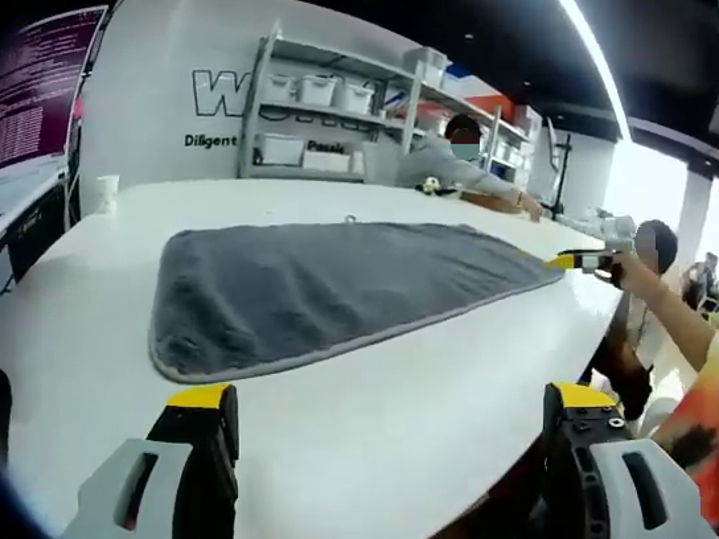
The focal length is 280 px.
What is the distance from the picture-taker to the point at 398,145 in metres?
3.202

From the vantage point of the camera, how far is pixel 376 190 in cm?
116.1

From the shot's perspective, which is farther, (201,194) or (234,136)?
(234,136)

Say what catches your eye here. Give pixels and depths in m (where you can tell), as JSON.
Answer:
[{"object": "grey towel", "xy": [317, 286], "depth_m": 0.301}, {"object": "white table", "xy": [397, 411], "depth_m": 0.170}, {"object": "white cup", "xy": [106, 192]}]

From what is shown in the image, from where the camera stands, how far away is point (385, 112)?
2615 mm

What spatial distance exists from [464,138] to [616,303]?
1496 millimetres

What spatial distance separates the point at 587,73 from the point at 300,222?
427.9 centimetres

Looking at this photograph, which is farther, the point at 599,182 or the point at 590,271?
the point at 599,182

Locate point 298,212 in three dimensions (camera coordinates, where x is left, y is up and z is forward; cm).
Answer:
(14.1, 12.9, 61.7)

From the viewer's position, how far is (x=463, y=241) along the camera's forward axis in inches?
22.21

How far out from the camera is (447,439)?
14.9 centimetres

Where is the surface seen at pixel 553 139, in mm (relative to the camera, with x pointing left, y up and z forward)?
(-1407, 973, 1544)

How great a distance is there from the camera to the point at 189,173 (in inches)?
86.69

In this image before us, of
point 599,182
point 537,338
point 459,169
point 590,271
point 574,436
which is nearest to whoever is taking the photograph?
point 574,436

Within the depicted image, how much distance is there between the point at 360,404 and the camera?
6.79 inches

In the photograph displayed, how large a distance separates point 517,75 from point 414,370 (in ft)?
15.358

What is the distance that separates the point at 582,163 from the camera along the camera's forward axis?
411.9cm

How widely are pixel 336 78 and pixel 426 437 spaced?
3.186m
